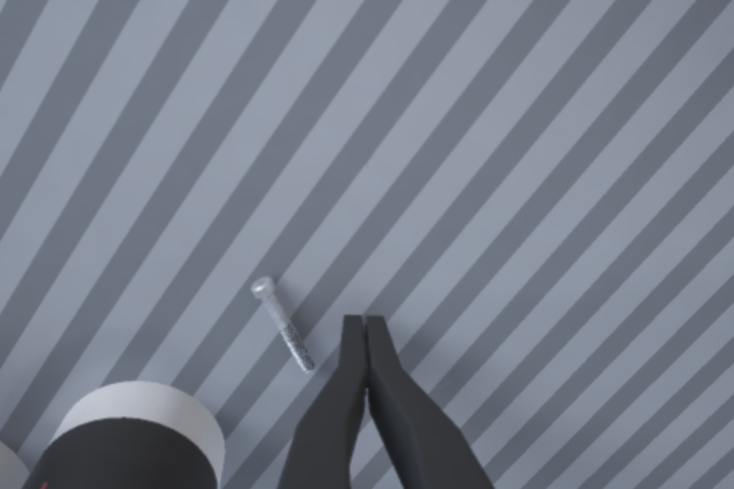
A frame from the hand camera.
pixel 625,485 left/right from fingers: Right 9 centimetres
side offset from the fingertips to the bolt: Left 2 centimetres
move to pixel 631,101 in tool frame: Right 7 centimetres, up 7 centimetres and forward 1 centimetre
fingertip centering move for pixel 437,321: Right 2 centimetres and up 0 centimetres
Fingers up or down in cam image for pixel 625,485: Down
